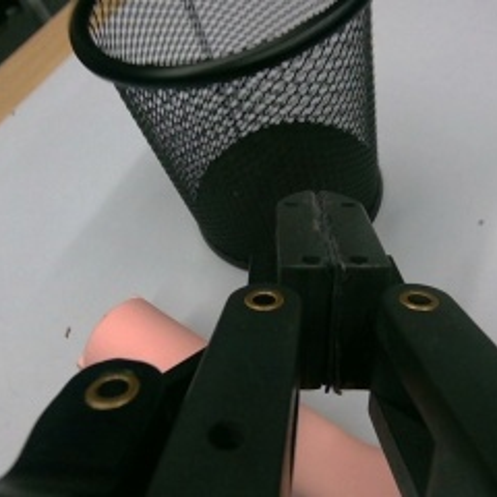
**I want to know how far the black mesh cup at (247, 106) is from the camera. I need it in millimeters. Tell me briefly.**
Maybe 125 mm.

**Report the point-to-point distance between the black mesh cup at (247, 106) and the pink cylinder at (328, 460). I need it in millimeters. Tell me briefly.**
roughly 100 mm

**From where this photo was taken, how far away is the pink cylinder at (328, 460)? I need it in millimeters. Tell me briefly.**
Roughly 123 mm.

